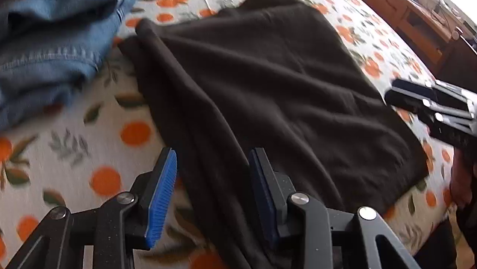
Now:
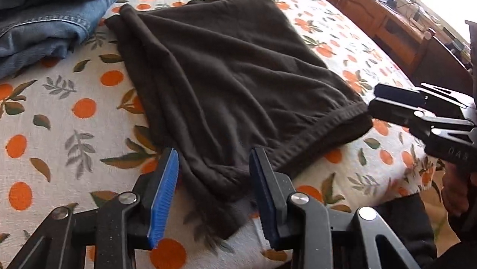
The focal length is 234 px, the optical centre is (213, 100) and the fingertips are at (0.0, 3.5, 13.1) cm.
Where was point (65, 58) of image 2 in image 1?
[71, 102]
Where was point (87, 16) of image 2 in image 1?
[94, 44]
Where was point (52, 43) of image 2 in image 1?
[51, 90]
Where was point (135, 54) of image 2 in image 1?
[163, 96]
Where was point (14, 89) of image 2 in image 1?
[14, 148]
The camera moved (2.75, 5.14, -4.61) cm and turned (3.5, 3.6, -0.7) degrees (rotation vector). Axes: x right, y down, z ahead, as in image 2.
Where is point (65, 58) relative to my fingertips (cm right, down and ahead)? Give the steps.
In image 1: (71, 102)
Lens distortion: too large to triangulate
Estimated depth ≈ 19.2 cm
Right of the camera ≈ -14.4 cm
Down from the camera ≈ -4.1 cm
Offset = (right, down, depth) − fingertips = (-14.4, -4.1, 19.2) − (0.0, 3.5, 13.1) = (-14.4, -7.6, 6.1) cm
Would closing now pinch that exact spot? no
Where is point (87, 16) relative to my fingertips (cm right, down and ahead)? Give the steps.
In image 1: (94, 44)
Lens distortion: too large to triangulate
Estimated depth ≈ 20.7 cm
Right of the camera ≈ -13.2 cm
Down from the camera ≈ -8.8 cm
Offset = (right, down, depth) − fingertips = (-13.2, -8.8, 20.7) − (0.0, 3.5, 13.1) = (-13.2, -12.3, 7.6) cm
Would closing now pinch that exact spot? no
